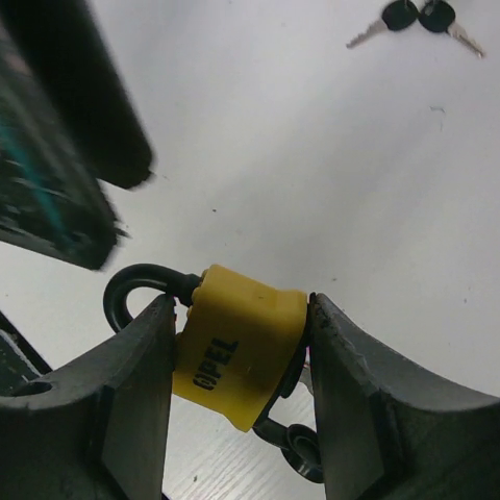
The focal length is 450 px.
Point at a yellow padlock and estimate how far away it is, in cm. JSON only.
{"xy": [239, 339], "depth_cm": 13.4}
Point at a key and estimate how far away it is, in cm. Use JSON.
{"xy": [401, 23], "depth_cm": 31.5}
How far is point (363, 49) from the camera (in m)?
0.316
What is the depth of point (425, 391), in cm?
7.2
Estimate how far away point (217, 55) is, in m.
0.321
